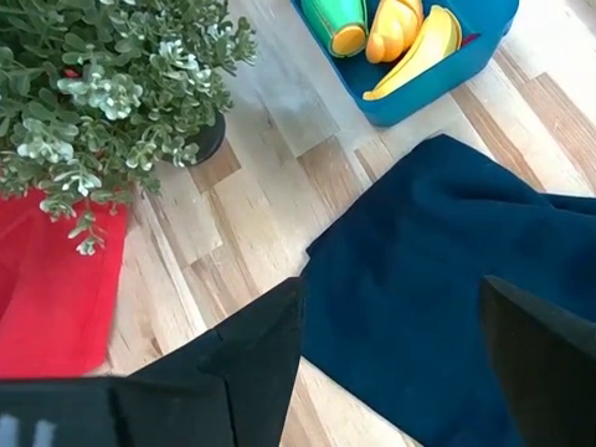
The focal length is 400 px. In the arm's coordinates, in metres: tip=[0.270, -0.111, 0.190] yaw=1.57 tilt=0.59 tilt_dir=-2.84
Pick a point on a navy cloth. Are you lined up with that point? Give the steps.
Navy cloth: pixel (437, 273)
Spot straight below the gripper: (423, 301)
Gap right in the image ≈ 0.011 m
Gap up in the image ≈ 0.020 m
Image right, in the arm's axes = (cos(yaw), sin(yaw)) = (cos(1.57), sin(1.57)) = (0.001, 1.000)
Image up, in the arm's axes = (-sin(yaw), cos(yaw)) = (-1.000, 0.001)
Move = gap right × image right + gap up × image up = 0.011 × (0.001, 1.000) + 0.020 × (-1.000, 0.001) = (-0.020, 0.011) m
Goal = tip + move = (0.270, -0.111) + (-0.020, 0.011) = (0.250, -0.100) m
Distance to move = √((-0.020)² + 0.011²) = 0.023 m
Lined up (within 0.02 m)? 0.023 ≥ 0.02, so no
